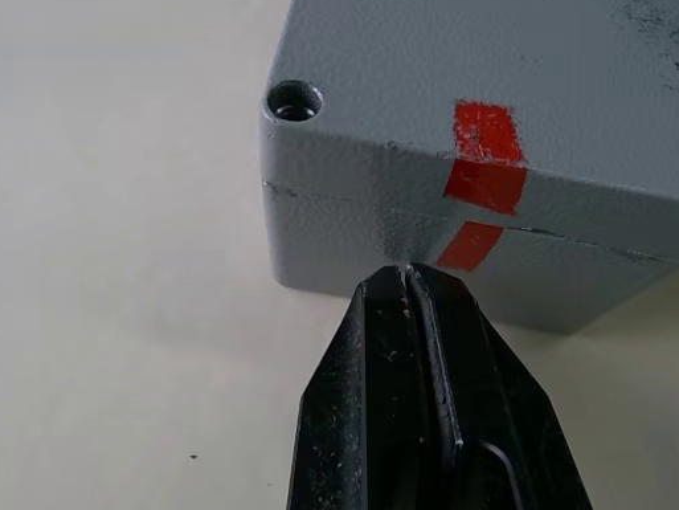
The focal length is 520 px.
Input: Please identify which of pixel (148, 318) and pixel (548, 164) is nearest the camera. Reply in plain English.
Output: Pretty sure it's pixel (548, 164).
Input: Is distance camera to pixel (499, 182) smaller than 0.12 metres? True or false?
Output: true
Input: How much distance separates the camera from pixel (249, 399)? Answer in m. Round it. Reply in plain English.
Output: About 0.11 metres.
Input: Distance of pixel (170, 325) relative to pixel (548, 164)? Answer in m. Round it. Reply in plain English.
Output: Somewhere around 0.08 metres.
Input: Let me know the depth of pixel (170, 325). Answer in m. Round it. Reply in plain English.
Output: Close to 0.11 metres.
